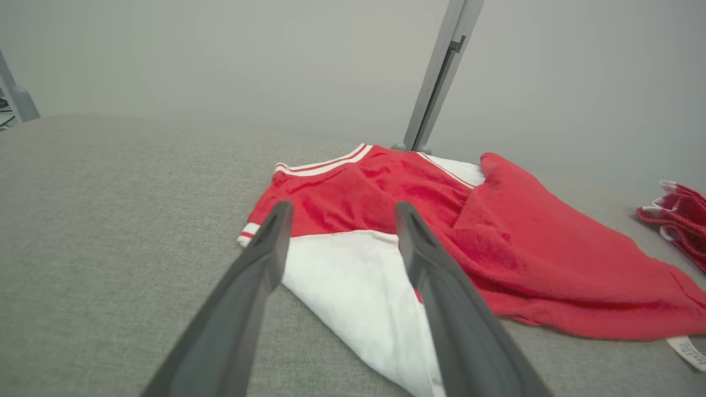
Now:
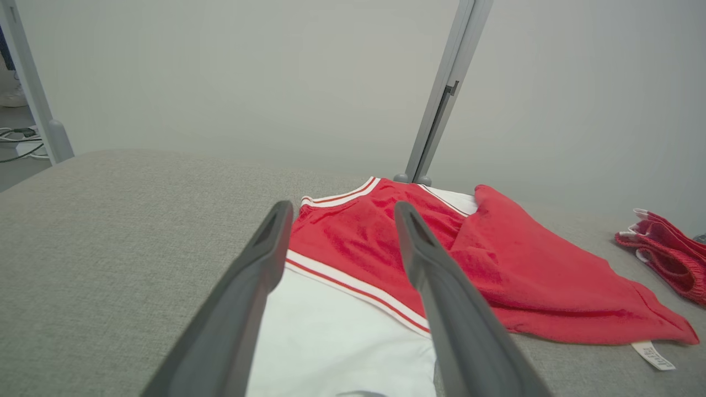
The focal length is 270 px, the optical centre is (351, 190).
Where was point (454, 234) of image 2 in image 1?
[458, 208]
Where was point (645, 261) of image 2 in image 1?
[670, 239]
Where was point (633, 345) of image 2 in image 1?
[668, 340]
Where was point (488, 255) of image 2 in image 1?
[501, 235]
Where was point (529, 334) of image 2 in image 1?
[549, 327]
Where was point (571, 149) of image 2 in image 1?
[585, 116]
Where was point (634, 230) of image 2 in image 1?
[659, 205]
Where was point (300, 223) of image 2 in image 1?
[274, 192]
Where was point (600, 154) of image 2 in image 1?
[616, 121]
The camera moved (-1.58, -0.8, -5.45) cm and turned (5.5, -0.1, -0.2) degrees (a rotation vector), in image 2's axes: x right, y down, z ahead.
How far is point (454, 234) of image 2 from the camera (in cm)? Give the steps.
In image 1: (458, 208)
Lens distortion: small
Corrected for the turn = (458, 208) rotated by (-5.5, 0.1, 0.2) degrees = (460, 235)
Parallax in x = 460 − 454 = 6 px, too small to triangulate
Depth by eye ≈ 31.9 cm
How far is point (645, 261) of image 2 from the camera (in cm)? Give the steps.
In image 1: (670, 239)
Lens distortion: too large to triangulate
Depth by eye ≈ 36.1 cm
